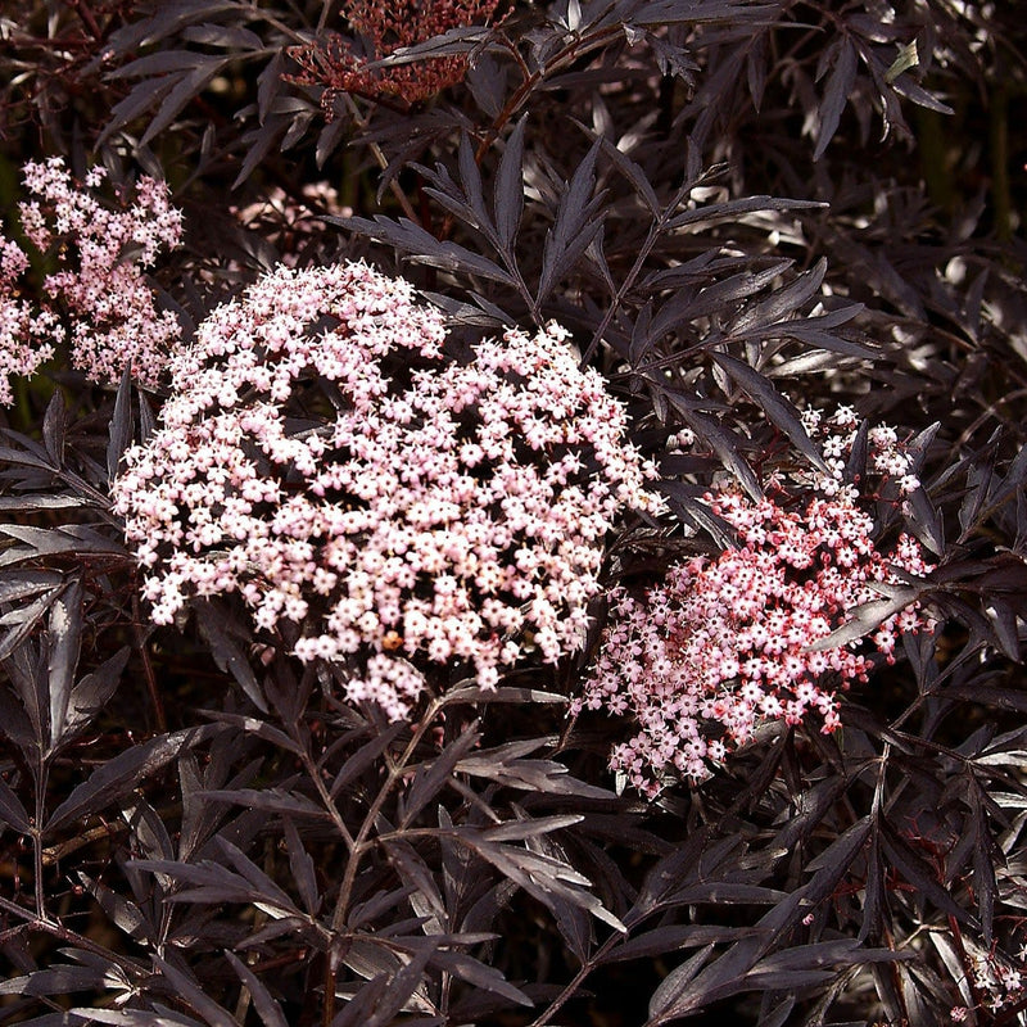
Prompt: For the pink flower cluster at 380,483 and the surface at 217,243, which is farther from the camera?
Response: surface at 217,243

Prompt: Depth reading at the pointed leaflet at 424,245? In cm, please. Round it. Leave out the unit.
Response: 60

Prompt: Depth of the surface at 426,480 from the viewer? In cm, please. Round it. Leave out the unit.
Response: 56

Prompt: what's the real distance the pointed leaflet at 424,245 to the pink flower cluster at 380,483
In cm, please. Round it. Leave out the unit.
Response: 10

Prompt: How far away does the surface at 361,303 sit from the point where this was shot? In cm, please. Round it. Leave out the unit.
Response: 59

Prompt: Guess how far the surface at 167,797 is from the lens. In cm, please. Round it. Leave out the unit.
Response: 68

